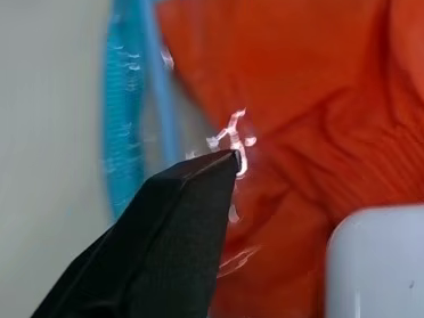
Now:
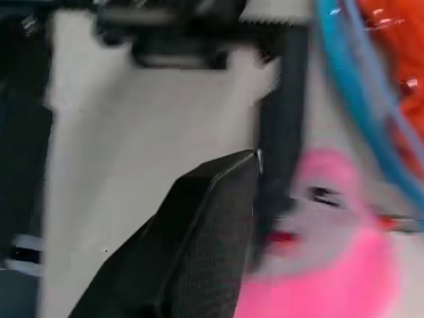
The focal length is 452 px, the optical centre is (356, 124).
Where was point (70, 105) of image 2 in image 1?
out of view
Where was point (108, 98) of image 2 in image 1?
out of view
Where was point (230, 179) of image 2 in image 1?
on the gripper
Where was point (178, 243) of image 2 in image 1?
on the gripper
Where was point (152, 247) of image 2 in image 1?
on the gripper
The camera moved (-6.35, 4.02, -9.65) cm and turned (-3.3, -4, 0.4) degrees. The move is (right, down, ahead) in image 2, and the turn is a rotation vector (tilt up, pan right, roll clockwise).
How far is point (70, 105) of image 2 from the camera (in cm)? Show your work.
Same point in image 1: out of view, so can't triangulate
Estimated depth ≈ 24.9 cm
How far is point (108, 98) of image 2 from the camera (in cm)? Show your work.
Same point in image 1: out of view, so can't triangulate
Estimated depth ≈ 25.3 cm
